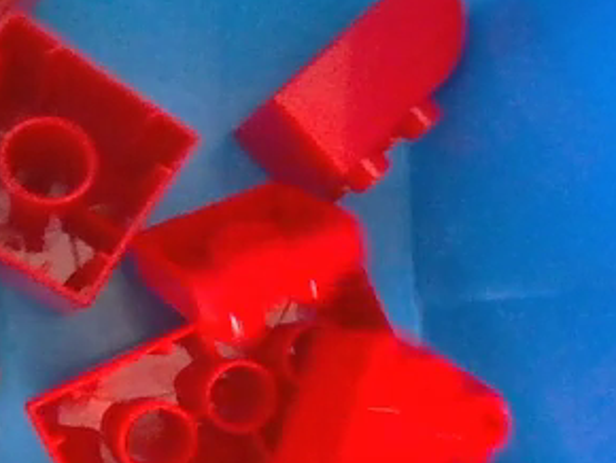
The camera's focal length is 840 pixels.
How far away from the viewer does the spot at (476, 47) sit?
16.8cm, roughly.

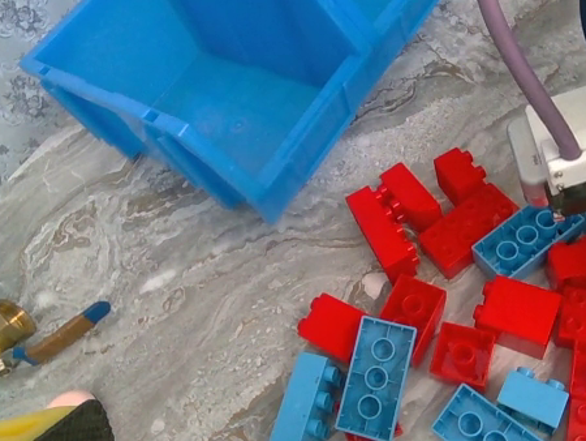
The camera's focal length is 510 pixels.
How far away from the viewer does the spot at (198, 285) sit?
40.5cm, roughly.

